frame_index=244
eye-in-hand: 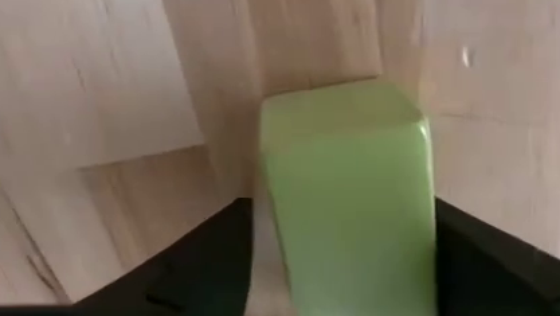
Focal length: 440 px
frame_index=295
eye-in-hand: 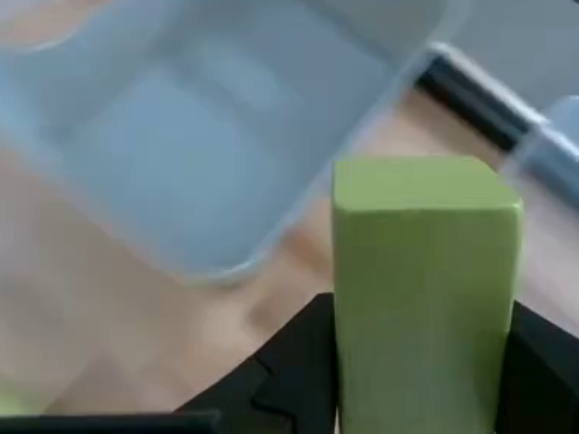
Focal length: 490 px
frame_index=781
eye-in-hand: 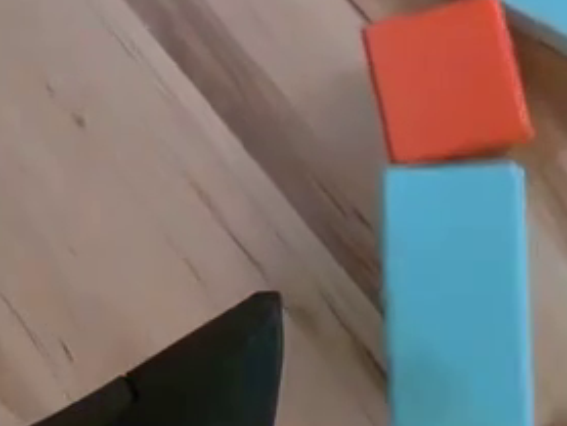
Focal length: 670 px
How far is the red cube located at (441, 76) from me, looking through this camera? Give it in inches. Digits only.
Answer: 5.3
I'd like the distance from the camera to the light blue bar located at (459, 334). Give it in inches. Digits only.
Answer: 5.1
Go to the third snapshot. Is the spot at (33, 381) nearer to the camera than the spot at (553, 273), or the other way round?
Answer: spot at (553, 273)
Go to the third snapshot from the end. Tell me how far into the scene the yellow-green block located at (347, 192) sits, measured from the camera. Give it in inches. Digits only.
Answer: 3.2
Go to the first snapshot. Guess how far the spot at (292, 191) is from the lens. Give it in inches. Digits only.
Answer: 3.2
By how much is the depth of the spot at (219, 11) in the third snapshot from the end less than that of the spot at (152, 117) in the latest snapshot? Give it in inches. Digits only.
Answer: 3.4
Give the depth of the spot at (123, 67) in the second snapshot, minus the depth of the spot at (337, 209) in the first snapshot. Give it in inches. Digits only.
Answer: 7.9
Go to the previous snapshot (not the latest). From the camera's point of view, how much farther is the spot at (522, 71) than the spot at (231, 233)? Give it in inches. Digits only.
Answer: 43.8
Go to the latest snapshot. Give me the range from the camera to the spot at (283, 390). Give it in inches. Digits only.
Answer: 6.8
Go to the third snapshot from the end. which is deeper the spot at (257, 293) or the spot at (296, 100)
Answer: spot at (257, 293)
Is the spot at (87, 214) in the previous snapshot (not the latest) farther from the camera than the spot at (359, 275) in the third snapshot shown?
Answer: yes
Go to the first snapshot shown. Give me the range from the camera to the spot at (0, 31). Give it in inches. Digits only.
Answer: 3.7
